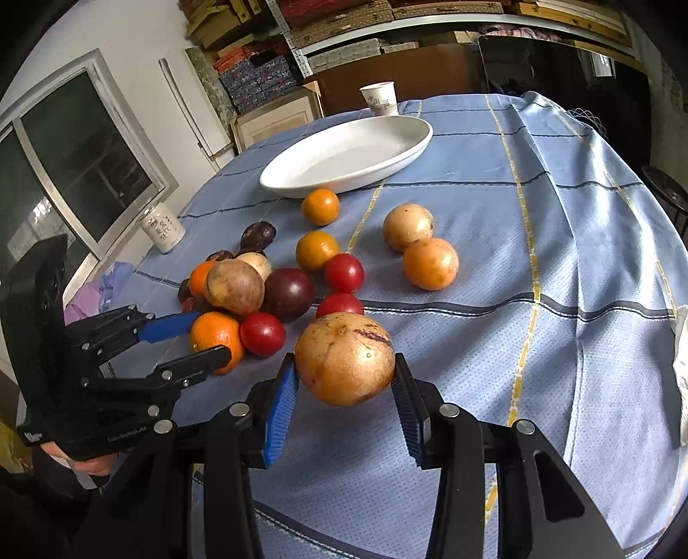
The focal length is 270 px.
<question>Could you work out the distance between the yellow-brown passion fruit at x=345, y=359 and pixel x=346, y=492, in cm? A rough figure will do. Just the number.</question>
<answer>7</answer>
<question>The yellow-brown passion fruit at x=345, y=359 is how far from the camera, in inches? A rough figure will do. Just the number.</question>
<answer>4</answer>
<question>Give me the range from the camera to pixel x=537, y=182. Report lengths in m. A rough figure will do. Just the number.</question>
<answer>0.20</answer>
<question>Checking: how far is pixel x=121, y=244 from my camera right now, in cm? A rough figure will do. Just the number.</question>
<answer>98</answer>
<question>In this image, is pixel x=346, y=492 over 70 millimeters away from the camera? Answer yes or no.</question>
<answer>Yes</answer>
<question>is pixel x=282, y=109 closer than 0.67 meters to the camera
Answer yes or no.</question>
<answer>No</answer>
